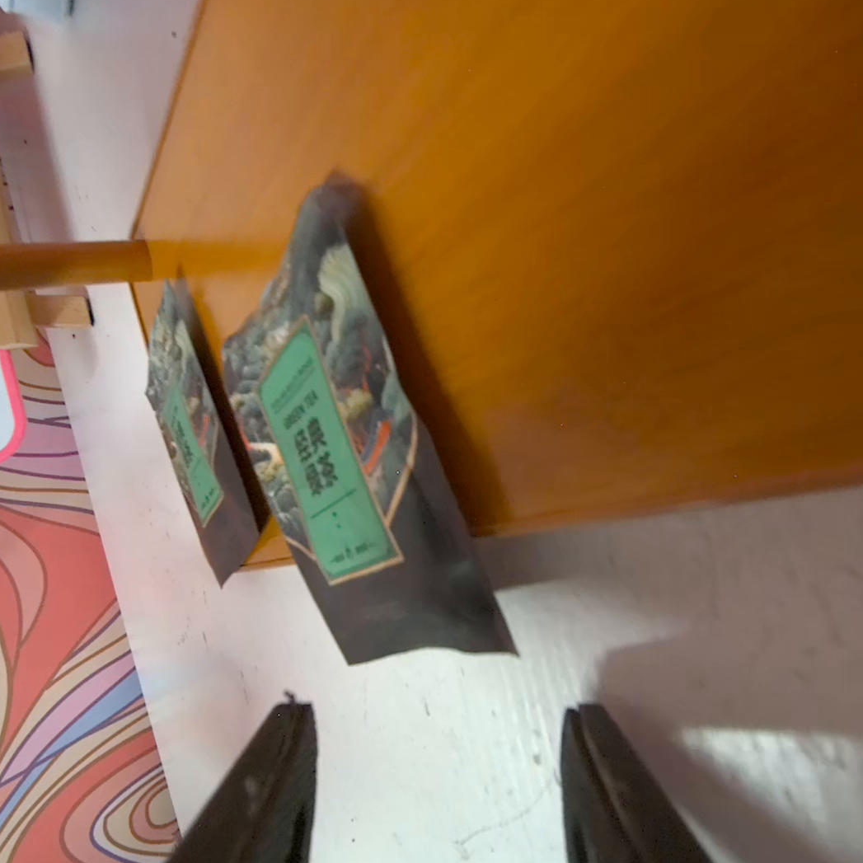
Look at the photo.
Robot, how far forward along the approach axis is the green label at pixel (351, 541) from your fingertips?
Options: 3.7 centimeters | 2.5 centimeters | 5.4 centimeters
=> 3.7 centimeters
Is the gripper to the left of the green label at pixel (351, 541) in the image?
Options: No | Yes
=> No
